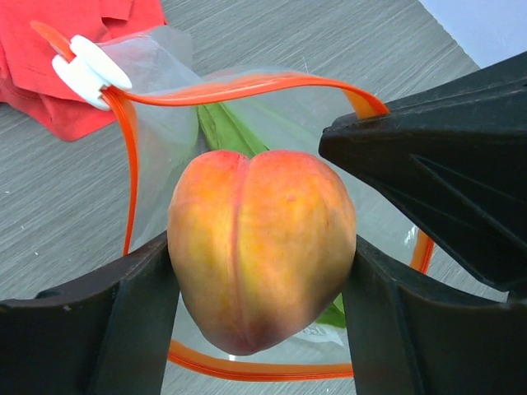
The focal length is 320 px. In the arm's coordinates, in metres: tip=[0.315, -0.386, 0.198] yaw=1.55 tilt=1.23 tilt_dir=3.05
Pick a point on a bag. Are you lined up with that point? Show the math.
Bag: pixel (176, 115)
Where the gripper would land if lowered vertically: (259, 235)
Offset right in the picture ≈ -0.056 m
Offset up in the picture ≈ 0.155 m
Picture right, in the arm's axes = (cos(yaw), sin(yaw)) = (cos(1.55), sin(1.55)) = (0.021, 1.000)
Picture up, in the arm's axes = (-sin(yaw), cos(yaw)) = (-1.000, 0.021)
Move = offset right × picture right + offset up × picture up = -0.056 × (0.021, 1.000) + 0.155 × (-1.000, 0.021) = (-0.156, -0.053) m
New position = tip + move = (0.315, -0.386) + (-0.156, -0.053) = (0.159, -0.439) m
Distance to move = √((-0.156)² + (-0.053)²) = 0.165 m
Lined up (within 0.02 m)? 0.165 ≥ 0.02, so no
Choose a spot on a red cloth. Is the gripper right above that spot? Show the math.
Red cloth: pixel (31, 88)
Where the gripper would land if lowered vertically: (259, 235)
Offset right in the picture ≈ -0.169 m
Offset up in the picture ≈ 0.136 m
Picture right, in the arm's axes = (cos(yaw), sin(yaw)) = (cos(1.55), sin(1.55)) = (0.021, 1.000)
Picture up, in the arm's axes = (-sin(yaw), cos(yaw)) = (-1.000, 0.021)
Move = offset right × picture right + offset up × picture up = -0.169 × (0.021, 1.000) + 0.136 × (-1.000, 0.021) = (-0.140, -0.166) m
New position = tip + move = (0.315, -0.386) + (-0.140, -0.166) = (0.175, -0.552) m
Distance to move = √((-0.140)² + (-0.166)²) = 0.217 m
Lined up (within 0.02 m)? 0.217 ≥ 0.02, so no
